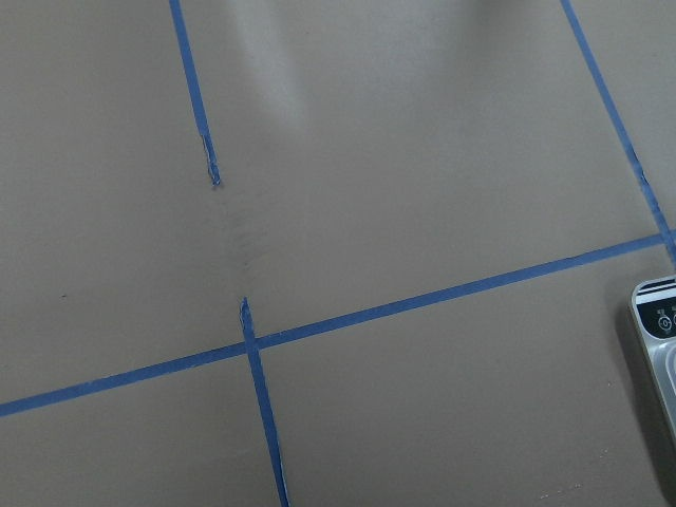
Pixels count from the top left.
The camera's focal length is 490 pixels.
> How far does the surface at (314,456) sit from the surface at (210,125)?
Around 31.2 cm
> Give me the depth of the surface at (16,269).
Around 42.3 cm
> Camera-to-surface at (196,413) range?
Around 40.6 cm
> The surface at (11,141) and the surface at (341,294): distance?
Around 33.4 cm
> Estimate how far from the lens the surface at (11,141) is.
Around 44.9 cm
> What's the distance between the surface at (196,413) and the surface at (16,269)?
Around 20.1 cm
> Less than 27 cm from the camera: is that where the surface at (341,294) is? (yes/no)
No
